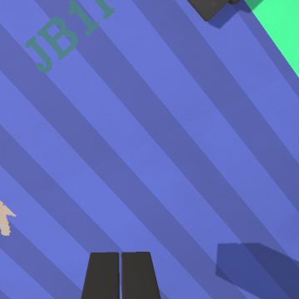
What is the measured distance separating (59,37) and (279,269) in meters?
0.154

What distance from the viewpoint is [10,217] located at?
0.586 ft

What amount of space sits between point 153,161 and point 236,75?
0.052 metres

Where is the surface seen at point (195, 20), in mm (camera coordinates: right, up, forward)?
(19, 54, 162)

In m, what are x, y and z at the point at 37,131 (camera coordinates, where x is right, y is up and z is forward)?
(-0.050, 0.008, 0.168)

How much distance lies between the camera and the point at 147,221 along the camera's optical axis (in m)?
0.186

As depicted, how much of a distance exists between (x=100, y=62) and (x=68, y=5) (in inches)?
1.02

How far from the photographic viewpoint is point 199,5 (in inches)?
6.06

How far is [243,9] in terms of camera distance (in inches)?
6.41

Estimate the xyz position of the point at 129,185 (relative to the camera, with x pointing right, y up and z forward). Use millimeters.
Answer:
(-10, -17, 180)

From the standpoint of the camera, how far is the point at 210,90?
0.171 meters

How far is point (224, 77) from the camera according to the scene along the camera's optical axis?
0.170 metres

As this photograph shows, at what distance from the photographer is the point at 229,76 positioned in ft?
0.558

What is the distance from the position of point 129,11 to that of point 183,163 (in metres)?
0.071

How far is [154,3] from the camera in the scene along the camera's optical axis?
0.158 metres

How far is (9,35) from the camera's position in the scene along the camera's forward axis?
0.512 feet
